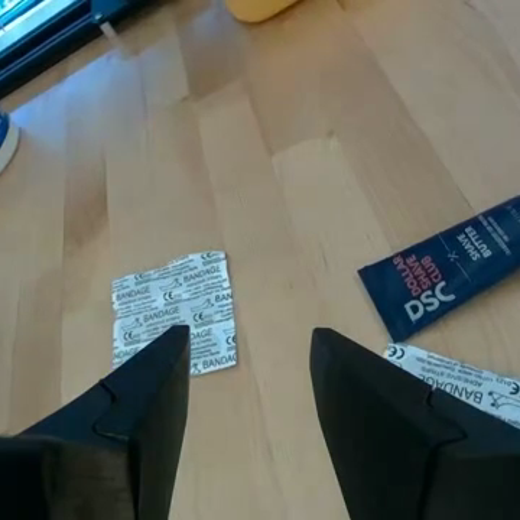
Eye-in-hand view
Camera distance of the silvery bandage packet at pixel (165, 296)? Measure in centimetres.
31.9 centimeters
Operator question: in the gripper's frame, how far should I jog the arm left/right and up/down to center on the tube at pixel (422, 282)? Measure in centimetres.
9.8 centimeters right, then 3.3 centimeters down
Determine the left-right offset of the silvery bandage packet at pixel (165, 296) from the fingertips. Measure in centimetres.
3.9 centimeters left
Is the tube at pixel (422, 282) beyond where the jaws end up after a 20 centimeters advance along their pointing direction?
No
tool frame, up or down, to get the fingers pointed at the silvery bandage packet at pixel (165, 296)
Down
